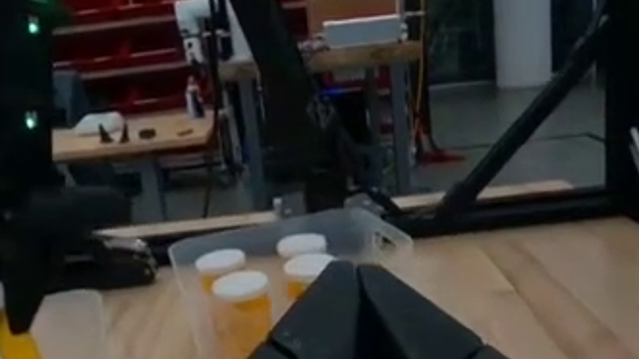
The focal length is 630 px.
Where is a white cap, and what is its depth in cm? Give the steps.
Pixel: (240, 286)
Edge pixels: (213, 286), (267, 286)
Size in pixels = 267 - 213 = 54 px
Actual size ~ 4.4 cm
Distance from the camera = focal length * actual size / size in pixels = 630 * 4.4 / 54 = 51.3 cm
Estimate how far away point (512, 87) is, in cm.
560.6
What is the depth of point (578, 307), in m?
0.569
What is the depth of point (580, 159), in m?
3.963
